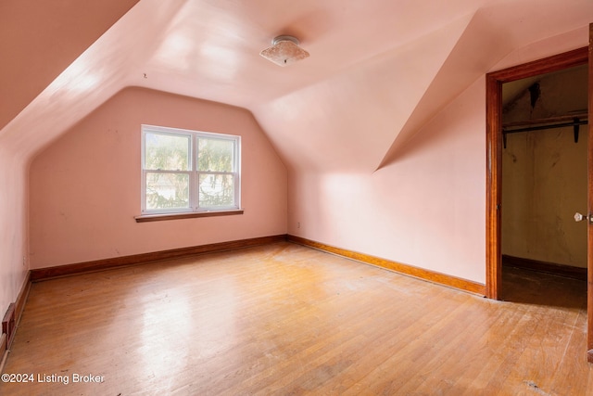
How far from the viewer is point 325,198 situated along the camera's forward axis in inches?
184

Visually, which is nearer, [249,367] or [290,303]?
[249,367]

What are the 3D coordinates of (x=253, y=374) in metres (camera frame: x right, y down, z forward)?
(-0.25, 1.04, 1.66)

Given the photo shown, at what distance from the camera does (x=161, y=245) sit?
406cm

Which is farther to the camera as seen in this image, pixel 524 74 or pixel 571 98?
pixel 571 98

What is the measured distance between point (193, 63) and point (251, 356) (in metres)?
2.76

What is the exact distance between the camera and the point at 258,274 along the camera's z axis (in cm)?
346

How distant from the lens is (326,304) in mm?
2627

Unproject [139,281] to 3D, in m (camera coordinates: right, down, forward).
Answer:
(-1.79, 0.95, 3.21)

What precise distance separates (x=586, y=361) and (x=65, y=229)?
193 inches

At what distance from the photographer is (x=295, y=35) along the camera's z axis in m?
2.32

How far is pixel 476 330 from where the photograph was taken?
85.0 inches

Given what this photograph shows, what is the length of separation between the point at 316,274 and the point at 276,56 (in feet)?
8.07

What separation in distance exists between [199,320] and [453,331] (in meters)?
2.00

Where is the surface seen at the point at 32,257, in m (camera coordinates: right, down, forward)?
(-2.98, 0.67, 3.18)

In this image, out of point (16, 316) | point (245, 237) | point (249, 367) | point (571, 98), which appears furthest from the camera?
point (245, 237)

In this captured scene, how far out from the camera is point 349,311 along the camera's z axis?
8.18 feet

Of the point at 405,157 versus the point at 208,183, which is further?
the point at 208,183

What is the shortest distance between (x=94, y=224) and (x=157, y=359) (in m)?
2.51

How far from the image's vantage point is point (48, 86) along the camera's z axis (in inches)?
53.9

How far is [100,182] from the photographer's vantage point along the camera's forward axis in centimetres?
359

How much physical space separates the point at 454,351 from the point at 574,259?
2634 mm

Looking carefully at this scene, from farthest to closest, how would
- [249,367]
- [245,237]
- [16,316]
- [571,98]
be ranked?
[245,237], [571,98], [16,316], [249,367]
